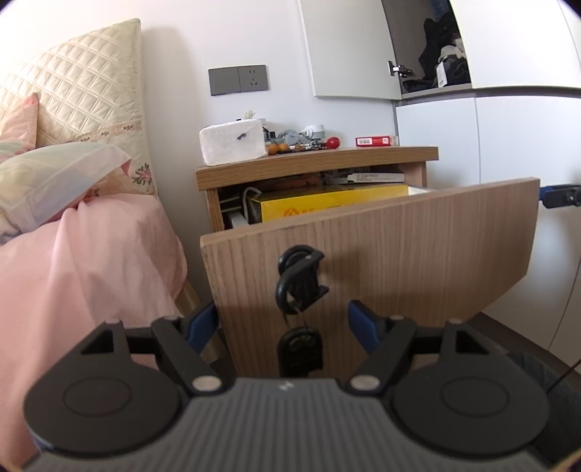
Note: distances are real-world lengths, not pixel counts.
direct distance pixel (361, 103)–pixel (427, 42): 47.0 centimeters
depth to pixel (372, 320): 11.5 centimeters
pixel (329, 88) depth from viewpoint: 75.9 centimeters
spatial distance pixel (329, 88) to pixel (405, 262): 78.5 centimeters
